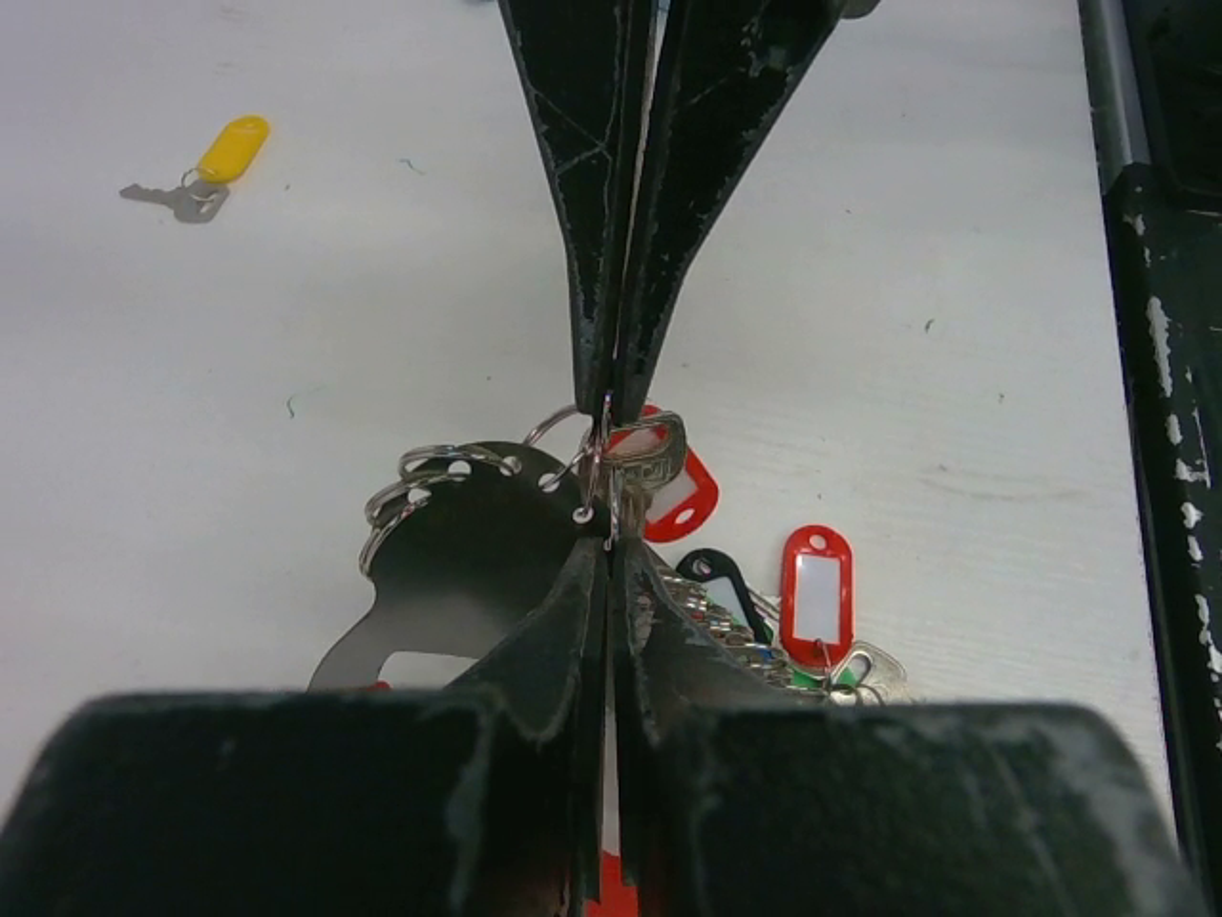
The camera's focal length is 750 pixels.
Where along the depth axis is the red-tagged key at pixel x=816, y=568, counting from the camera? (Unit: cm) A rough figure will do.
24 cm
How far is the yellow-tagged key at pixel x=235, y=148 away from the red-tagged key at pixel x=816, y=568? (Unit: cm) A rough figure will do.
33 cm
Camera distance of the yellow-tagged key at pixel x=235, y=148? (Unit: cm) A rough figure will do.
36 cm
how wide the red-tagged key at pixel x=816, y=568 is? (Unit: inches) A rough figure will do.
1 in
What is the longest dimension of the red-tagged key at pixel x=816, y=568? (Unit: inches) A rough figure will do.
2 in
